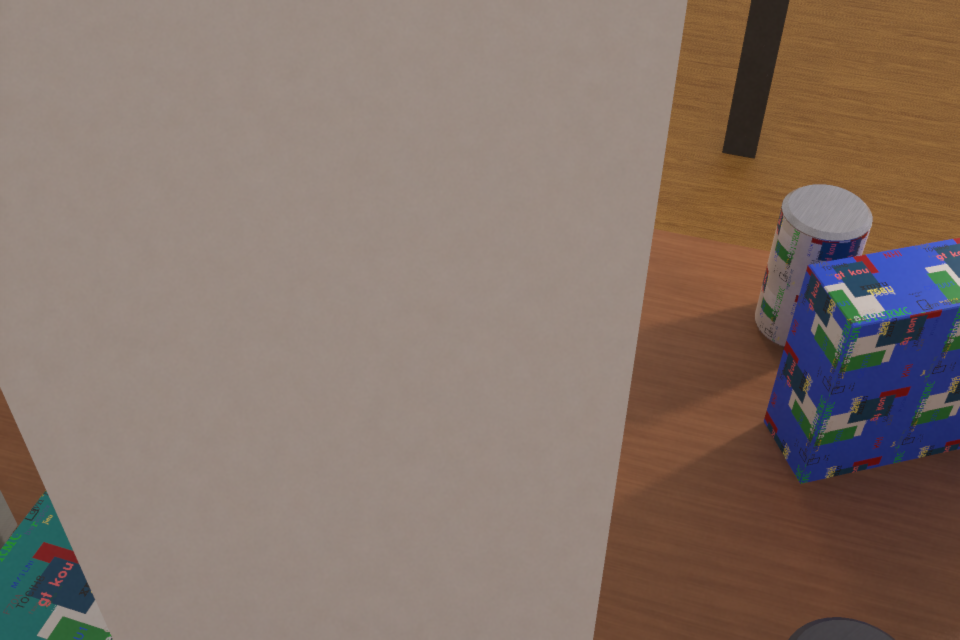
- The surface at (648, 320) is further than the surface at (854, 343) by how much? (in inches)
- 8.6 in
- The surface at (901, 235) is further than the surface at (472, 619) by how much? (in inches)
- 77.9 in
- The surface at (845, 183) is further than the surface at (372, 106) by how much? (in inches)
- 89.8 in
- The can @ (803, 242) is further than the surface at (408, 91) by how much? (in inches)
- 21.1 in
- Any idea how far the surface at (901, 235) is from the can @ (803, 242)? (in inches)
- 69.3 in
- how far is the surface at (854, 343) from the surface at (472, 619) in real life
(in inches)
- 14.1 in
